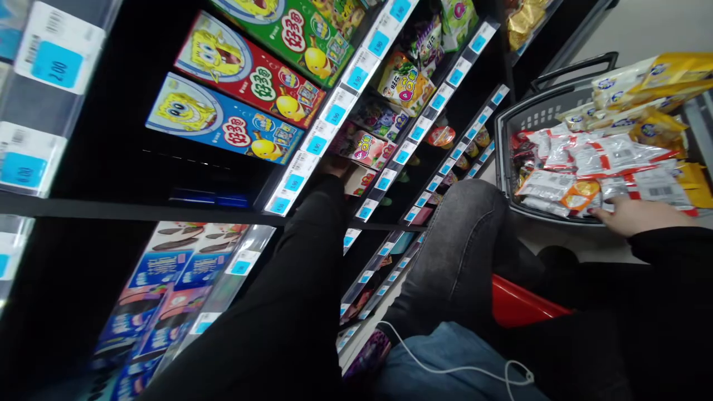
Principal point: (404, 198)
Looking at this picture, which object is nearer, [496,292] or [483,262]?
[483,262]

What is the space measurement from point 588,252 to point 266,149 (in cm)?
105.5

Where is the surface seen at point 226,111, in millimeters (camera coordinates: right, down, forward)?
(-245, -159, 246)

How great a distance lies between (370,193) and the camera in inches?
20.28

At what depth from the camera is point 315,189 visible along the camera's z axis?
41.6cm

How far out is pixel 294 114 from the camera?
298 mm

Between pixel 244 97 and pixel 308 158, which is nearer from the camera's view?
pixel 244 97

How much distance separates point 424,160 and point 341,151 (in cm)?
34.1

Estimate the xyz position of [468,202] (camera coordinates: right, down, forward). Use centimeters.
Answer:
(12.6, 0.9, 34.9)

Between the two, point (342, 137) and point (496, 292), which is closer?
point (496, 292)

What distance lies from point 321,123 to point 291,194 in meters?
0.18

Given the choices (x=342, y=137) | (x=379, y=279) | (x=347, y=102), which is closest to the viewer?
(x=347, y=102)

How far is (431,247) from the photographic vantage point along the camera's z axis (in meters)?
0.35

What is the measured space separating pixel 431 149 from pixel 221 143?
0.57 metres

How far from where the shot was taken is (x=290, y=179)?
0.34 meters

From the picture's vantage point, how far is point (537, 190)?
43.5 centimetres

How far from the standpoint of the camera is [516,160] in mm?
631

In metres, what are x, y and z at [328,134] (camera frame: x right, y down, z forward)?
(-0.141, -0.157, 0.331)

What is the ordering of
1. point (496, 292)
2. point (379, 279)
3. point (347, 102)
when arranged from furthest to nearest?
point (379, 279) > point (496, 292) > point (347, 102)

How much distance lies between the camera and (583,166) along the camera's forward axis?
0.40 metres

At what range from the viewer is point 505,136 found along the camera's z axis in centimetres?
53.6

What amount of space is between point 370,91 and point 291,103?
0.809 feet

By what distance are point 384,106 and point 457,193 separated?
14.34 inches
